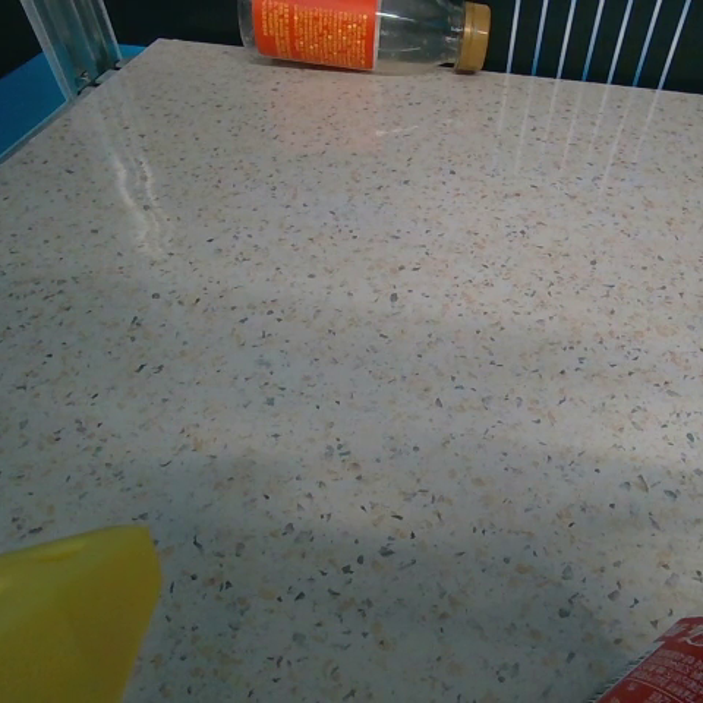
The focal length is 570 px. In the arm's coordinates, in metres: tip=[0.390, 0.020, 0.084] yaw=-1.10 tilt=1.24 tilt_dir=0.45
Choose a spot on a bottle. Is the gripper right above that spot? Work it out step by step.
Bottle: at (366, 35)
Spot straight below the gripper: (419, 680)
Gap right in the picture ≈ -0.045 m
Gap up in the picture ≈ 0.353 m
Picture right, in the arm's axes = (cos(yaw), sin(yaw)) = (cos(-1.10), sin(-1.10)) = (0.454, -0.891)
Picture up, in the arm's axes = (-sin(yaw), cos(yaw)) = (0.891, 0.454)
Move = gap right * picture right + gap up * picture up = -0.045 * (0.454, -0.891) + 0.353 * (0.891, 0.454) = (0.294, 0.200) m
New position = tip + move = (0.390, 0.020) + (0.294, 0.200) = (0.684, 0.220) m
Distance to move = sqrt(0.294^2 + 0.200^2) = 0.356 m
Lined up (within 0.02 m)? 0.356 >= 0.02, so no
